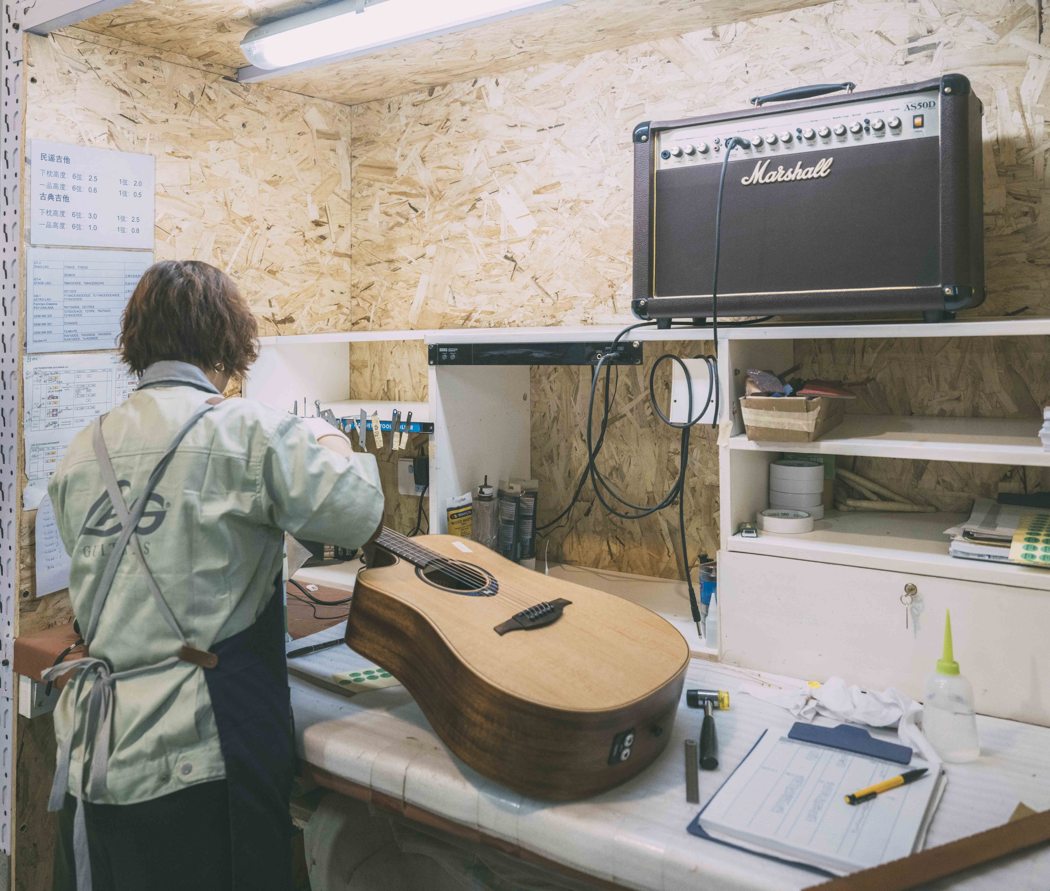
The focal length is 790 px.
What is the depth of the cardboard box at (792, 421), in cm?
139.2
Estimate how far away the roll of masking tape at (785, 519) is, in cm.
151.2
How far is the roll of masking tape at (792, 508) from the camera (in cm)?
160.5
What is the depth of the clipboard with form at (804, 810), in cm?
99.5
